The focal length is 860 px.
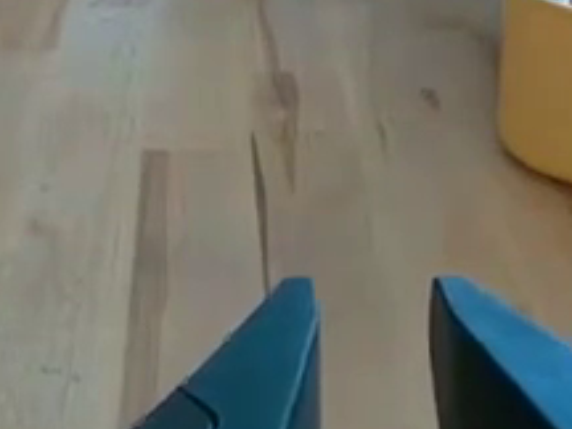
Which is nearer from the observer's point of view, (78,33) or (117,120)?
(117,120)

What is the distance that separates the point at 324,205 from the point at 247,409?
0.25 meters

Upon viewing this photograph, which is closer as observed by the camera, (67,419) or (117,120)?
(67,419)

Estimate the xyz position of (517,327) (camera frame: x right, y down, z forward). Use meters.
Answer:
(0.024, 0.012, 0.089)

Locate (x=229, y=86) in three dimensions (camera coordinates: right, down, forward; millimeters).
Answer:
(-25, -58, 388)

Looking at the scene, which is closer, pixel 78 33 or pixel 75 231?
pixel 75 231

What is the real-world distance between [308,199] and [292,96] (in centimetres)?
7.4

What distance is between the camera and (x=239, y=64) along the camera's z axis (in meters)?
0.40

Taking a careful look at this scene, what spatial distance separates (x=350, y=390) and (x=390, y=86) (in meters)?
0.18

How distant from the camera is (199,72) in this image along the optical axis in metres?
0.40

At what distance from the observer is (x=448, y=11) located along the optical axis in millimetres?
466

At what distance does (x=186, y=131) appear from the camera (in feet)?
1.17

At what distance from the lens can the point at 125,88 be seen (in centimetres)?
38.0

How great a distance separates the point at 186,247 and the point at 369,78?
0.15m

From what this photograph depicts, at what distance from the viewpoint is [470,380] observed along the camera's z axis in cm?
8.8

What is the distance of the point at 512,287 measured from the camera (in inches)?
11.55

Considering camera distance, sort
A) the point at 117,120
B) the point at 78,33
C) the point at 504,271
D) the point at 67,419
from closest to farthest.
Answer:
the point at 67,419 → the point at 504,271 → the point at 117,120 → the point at 78,33

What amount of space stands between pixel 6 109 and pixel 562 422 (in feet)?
1.08

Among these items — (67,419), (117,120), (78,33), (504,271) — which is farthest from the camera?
(78,33)

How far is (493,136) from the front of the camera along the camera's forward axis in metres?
0.37

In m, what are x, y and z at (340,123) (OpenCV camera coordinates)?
(0.023, -0.039, 0.368)

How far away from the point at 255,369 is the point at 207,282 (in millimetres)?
210

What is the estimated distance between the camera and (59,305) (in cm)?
27.5
